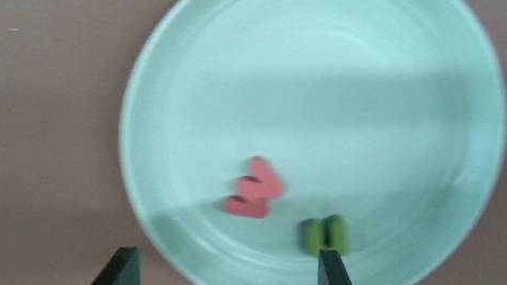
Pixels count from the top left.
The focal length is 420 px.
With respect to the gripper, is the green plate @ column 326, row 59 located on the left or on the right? right
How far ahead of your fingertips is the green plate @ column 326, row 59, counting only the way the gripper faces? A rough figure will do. approximately 7 cm
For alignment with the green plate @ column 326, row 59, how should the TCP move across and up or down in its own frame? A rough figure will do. 5 cm right, then 8 cm up
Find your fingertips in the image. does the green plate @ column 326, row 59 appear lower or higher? higher
